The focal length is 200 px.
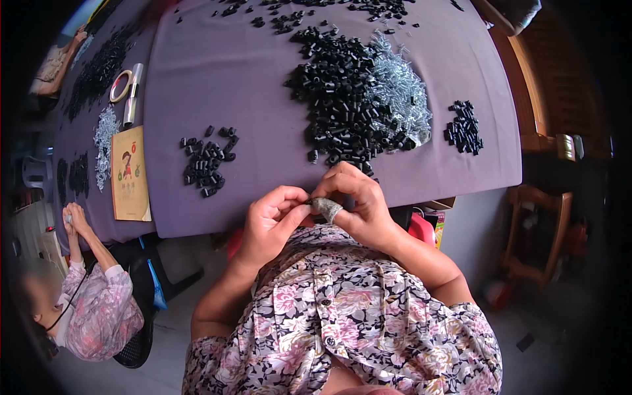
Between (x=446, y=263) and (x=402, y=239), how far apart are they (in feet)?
0.42

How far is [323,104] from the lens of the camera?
0.890 feet

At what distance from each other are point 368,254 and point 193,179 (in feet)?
1.04

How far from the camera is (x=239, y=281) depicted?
275 mm

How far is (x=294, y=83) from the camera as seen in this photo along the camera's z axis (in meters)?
0.27

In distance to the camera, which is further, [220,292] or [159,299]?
[159,299]

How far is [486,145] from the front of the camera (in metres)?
0.31

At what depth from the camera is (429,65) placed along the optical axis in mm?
273

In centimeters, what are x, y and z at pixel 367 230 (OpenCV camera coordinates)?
(6.6, 2.6, 23.9)

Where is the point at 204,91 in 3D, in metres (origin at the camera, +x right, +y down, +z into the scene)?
(-0.190, -0.203, 0.268)

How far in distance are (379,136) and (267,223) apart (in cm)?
20.8

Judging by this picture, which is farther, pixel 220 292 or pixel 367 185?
pixel 220 292

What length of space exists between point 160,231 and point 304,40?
0.44m

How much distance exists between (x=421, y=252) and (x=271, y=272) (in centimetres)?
25.5

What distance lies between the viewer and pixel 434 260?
0.934ft

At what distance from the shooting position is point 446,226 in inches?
41.25

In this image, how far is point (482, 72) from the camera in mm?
274

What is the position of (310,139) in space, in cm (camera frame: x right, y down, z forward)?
(-0.5, -10.6, 29.5)

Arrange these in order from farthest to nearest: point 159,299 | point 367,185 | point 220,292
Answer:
point 159,299
point 220,292
point 367,185

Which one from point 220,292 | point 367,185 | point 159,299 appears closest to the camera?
point 367,185

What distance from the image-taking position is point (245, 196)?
307mm

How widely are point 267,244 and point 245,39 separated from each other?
35.5 centimetres

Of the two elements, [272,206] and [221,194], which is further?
[221,194]
